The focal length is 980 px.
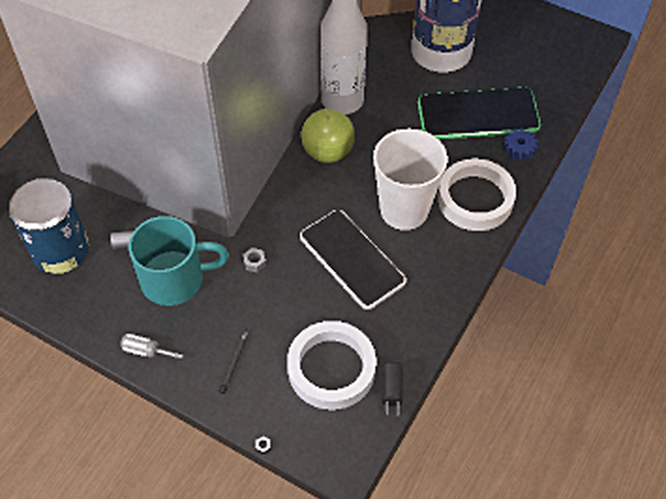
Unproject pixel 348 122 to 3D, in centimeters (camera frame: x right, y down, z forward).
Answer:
(1.9, -16.6, 128.7)

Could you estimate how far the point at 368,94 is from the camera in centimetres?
138.6

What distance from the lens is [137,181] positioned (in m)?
1.24

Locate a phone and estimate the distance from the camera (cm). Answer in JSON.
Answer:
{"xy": [353, 259], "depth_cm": 123.0}

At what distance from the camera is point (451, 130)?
134.2cm

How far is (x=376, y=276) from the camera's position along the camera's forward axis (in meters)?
1.22

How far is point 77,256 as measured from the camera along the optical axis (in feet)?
3.99

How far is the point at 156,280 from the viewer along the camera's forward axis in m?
1.15

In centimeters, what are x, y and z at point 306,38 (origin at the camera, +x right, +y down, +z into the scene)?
(-3.4, -26.9, 124.9)

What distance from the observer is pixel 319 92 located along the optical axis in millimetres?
1387

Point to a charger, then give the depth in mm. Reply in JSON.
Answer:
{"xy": [391, 385], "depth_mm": 1119}

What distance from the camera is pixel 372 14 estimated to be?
4.806ft
